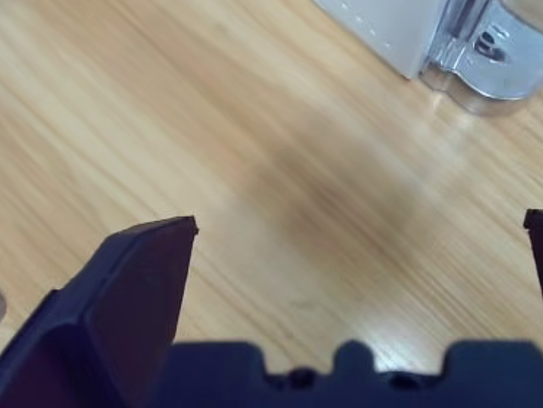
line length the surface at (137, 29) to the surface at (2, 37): 3 in
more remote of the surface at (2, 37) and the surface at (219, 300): the surface at (2, 37)
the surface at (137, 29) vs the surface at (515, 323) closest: the surface at (515, 323)
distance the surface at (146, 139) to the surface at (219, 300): 4 in
